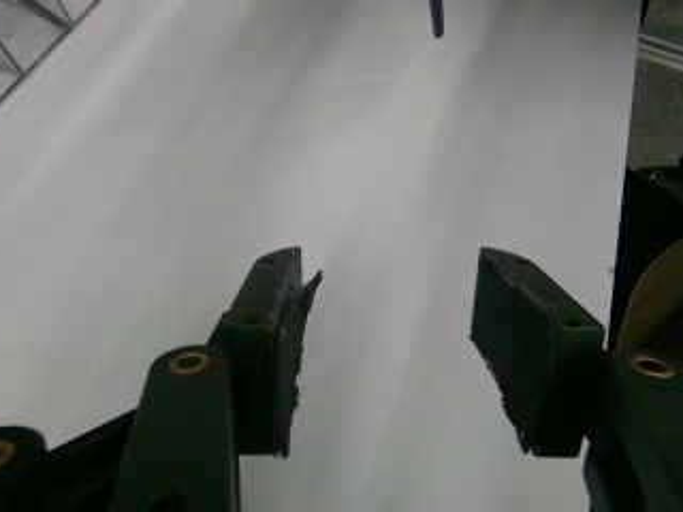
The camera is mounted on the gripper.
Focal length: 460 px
Does point column 28, row 133 or point column 336, row 461 sit farther from the camera? -> Probably point column 28, row 133.
Does point column 568, row 30 or point column 481, row 154 sit farther from the camera? -> Probably point column 568, row 30.
Does point column 658, row 404 or point column 551, row 208 sit farther from the camera? -> Probably point column 551, row 208.
How far does point column 658, row 404 sit from point column 176, row 297? (Unit: metres) -> roughly 0.185 metres
Tell me how far into the scene point column 176, row 297 sits, measured from the camera. (Unit: metres) -> Depth: 0.205 metres.
Please give distance of point column 481, row 154 from point column 568, row 30. (Unit: metres) -> The distance is about 0.118 metres.
